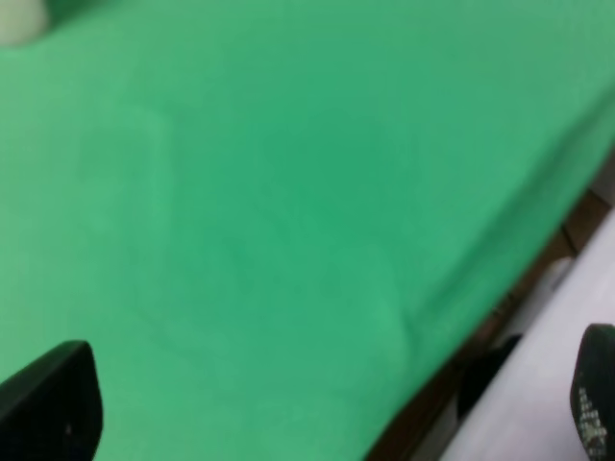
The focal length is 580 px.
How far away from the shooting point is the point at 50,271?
35.4 cm

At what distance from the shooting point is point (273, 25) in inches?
17.43

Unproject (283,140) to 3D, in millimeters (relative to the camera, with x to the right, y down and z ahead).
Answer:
(-15, -59, 399)

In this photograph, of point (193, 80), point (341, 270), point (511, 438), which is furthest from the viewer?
point (193, 80)

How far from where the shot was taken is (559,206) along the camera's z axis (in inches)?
15.47

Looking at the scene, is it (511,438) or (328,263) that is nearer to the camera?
(511,438)

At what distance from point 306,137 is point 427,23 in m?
0.14

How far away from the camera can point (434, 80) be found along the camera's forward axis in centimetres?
42.5

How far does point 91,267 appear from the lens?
356 mm

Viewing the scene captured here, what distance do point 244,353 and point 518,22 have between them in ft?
1.06

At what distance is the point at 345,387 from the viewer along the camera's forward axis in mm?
329

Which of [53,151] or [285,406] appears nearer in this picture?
[285,406]

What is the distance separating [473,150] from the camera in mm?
400

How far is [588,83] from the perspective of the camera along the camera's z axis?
0.43 meters

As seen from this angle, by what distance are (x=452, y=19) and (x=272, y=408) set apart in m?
0.32

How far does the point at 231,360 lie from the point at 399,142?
0.18 meters

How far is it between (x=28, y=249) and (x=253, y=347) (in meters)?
0.15

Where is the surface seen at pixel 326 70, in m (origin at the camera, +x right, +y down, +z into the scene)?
(0.014, -0.114, 0.426)

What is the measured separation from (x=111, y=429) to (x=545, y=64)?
38.0 cm

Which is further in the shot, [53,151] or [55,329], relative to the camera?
[53,151]

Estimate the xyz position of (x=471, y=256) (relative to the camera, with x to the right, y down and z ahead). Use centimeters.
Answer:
(10.3, 1.9, 36.7)

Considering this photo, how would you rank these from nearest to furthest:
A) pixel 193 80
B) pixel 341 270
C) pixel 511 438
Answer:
pixel 511 438 < pixel 341 270 < pixel 193 80

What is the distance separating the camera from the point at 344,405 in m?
0.32
